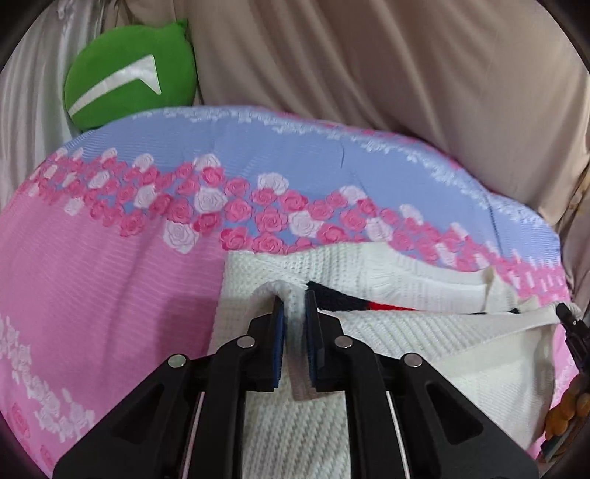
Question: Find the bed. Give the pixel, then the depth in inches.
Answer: (111, 265), 6 in

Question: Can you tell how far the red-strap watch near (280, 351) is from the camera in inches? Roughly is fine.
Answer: I'd need a view that shows the red-strap watch, and this one doesn't.

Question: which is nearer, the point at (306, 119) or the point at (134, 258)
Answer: The point at (134, 258).

